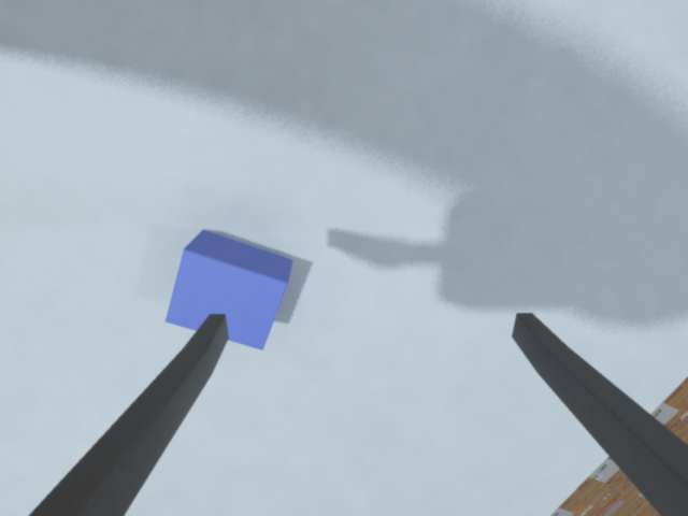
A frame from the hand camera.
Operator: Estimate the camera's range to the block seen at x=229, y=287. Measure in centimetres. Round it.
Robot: Around 20 cm.
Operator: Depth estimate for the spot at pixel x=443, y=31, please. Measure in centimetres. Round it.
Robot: 19 cm.
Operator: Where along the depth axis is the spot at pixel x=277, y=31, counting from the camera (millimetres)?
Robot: About 185 mm from the camera.
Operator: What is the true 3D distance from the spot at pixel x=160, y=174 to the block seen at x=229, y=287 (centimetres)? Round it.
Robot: I'd say 7 cm.
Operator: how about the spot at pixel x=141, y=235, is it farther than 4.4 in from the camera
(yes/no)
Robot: yes
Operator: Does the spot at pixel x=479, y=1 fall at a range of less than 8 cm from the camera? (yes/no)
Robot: no
